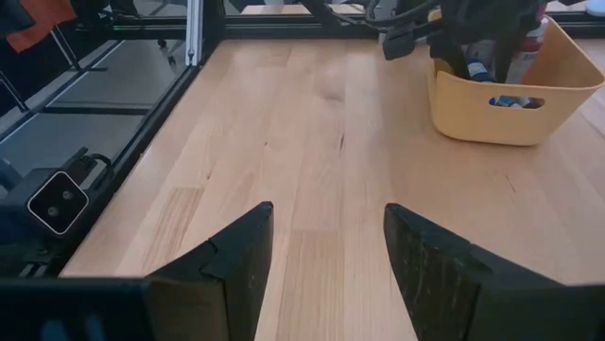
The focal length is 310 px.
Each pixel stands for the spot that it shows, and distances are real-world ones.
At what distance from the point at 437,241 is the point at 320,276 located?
0.572ft

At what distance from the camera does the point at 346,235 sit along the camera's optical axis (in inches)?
10.32

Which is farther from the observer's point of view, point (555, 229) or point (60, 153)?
point (60, 153)

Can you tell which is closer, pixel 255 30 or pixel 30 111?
pixel 255 30

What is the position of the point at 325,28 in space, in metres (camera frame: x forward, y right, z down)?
(0.544, 0.042, -0.250)

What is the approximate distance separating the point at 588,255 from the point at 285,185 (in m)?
0.256

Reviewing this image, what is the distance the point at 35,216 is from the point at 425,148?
0.361 metres

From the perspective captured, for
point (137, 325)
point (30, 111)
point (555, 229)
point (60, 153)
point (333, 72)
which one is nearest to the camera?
point (137, 325)

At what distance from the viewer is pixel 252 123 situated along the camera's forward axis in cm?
38.3

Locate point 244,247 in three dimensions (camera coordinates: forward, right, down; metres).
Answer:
(0.072, -0.013, 0.018)

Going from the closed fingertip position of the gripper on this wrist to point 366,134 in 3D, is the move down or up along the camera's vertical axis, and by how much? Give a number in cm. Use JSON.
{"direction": "up", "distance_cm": 6.0}

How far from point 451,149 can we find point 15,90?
8.247 feet

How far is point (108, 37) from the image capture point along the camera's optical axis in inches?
23.69

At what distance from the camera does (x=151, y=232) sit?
0.273 m

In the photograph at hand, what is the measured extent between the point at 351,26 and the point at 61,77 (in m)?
2.492

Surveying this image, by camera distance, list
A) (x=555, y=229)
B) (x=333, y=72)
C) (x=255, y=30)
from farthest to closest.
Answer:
(x=255, y=30)
(x=333, y=72)
(x=555, y=229)

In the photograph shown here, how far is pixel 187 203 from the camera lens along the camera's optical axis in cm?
29.5

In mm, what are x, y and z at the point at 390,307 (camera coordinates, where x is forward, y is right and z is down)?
(218, 63, 97)

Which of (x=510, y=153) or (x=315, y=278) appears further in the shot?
(x=510, y=153)

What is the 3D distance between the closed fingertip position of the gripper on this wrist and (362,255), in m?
0.153

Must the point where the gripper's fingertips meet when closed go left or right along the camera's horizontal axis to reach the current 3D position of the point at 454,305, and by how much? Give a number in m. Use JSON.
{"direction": "right", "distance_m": 0.022}

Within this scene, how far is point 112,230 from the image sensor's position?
0.276m

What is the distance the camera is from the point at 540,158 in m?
0.316

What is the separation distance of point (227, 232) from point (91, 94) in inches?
95.05

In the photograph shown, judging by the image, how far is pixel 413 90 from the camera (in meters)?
0.419

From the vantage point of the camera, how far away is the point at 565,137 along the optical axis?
33.7 centimetres

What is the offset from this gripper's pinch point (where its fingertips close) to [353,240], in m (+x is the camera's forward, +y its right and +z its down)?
(0.150, 0.032, 0.040)
